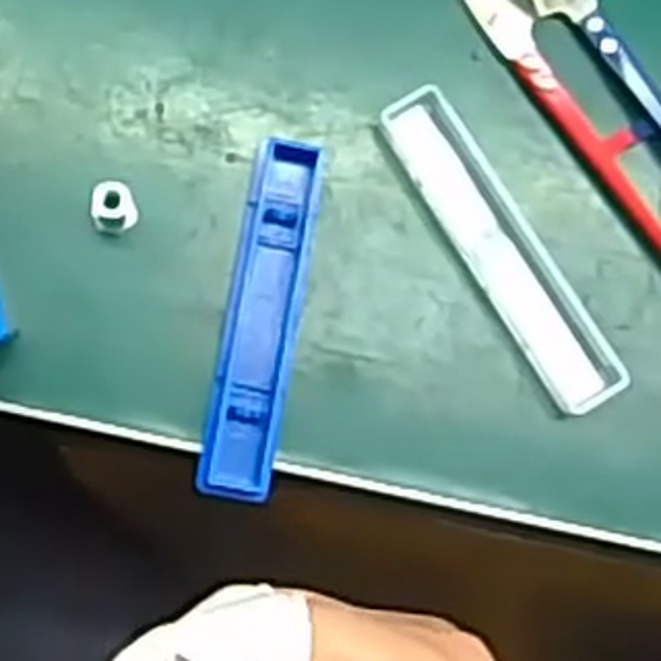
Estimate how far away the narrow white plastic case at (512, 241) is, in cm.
36.1
